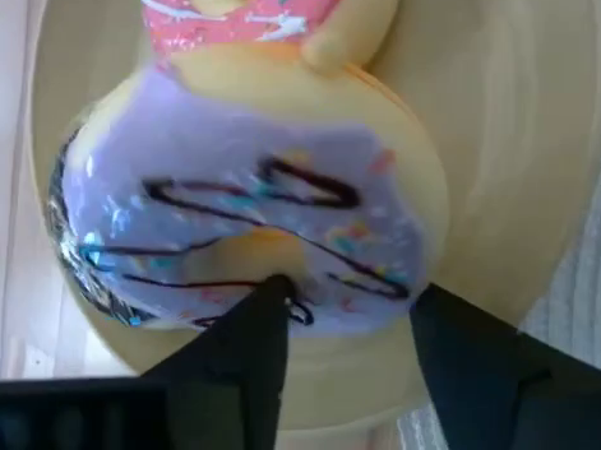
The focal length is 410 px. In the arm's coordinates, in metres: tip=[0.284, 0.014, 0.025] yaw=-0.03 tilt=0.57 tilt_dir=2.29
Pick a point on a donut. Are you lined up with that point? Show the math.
Donut: pixel (193, 18)
Going straight down, the gripper lands at: (355, 296)
Error right in the picture ≈ -0.043 m
Error up in the picture ≈ 0.079 m
Picture right, in the arm's axes = (cos(yaw), sin(yaw)) = (cos(-0.03), sin(-0.03)) = (1.000, -0.030)
Picture up, in the arm's axes = (-sin(yaw), cos(yaw)) = (0.030, 1.000)
Move = error right × picture right + error up × picture up = -0.043 × (1.000, -0.030) + 0.079 × (0.030, 1.000) = (-0.041, 0.080) m
Target = tip + move = (0.284, 0.014) + (-0.041, 0.080) = (0.243, 0.094) m
Distance to move = √((-0.041)² + 0.080²) = 0.090 m
Lined up (within 0.02 m)? 0.090 ≥ 0.02, so no
